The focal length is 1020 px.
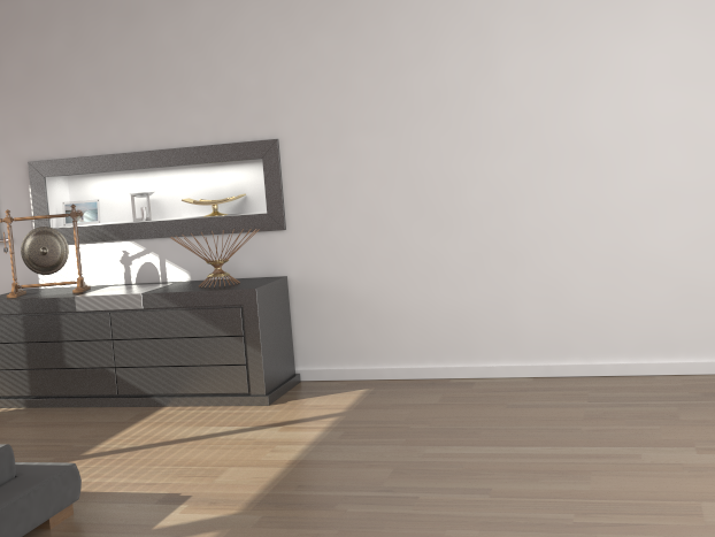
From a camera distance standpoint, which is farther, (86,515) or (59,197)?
(59,197)

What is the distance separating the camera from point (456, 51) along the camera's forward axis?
5347 mm

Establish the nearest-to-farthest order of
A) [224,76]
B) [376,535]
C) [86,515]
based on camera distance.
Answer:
[376,535] < [86,515] < [224,76]

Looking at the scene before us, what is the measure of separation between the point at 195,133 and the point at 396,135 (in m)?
1.17

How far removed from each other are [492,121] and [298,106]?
3.51 ft

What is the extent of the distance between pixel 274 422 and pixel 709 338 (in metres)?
2.22

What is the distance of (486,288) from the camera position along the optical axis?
546 cm

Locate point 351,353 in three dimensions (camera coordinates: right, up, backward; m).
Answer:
(-0.04, -0.47, -5.70)

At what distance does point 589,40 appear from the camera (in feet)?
17.0

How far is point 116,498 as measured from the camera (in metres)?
3.89

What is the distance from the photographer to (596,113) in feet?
17.1

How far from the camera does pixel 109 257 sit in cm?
601

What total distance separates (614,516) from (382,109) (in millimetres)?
2791

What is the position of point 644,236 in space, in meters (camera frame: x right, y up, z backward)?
(1.45, 0.16, -5.23)

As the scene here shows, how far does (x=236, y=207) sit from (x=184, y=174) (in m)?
0.39

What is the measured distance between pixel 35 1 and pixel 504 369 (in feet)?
11.3

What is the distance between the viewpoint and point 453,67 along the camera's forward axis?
17.6 feet

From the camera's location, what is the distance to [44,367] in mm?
5567

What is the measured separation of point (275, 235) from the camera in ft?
18.8

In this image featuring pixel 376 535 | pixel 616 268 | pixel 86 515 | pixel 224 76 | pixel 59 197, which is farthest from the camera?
pixel 59 197

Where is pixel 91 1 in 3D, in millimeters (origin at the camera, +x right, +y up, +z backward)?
(-1550, 1553, -5839)

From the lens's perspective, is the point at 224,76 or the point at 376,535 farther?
the point at 224,76
